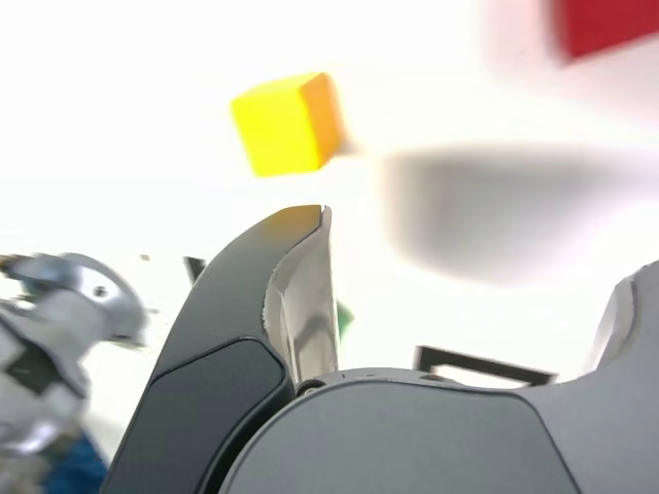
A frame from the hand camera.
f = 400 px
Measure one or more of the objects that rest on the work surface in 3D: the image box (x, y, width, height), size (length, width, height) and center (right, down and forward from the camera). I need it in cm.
yellow cube: [232, 73, 109, 103], [4.1, 3.8, 4.2], [-1.9, -6.6, 20.7] cm

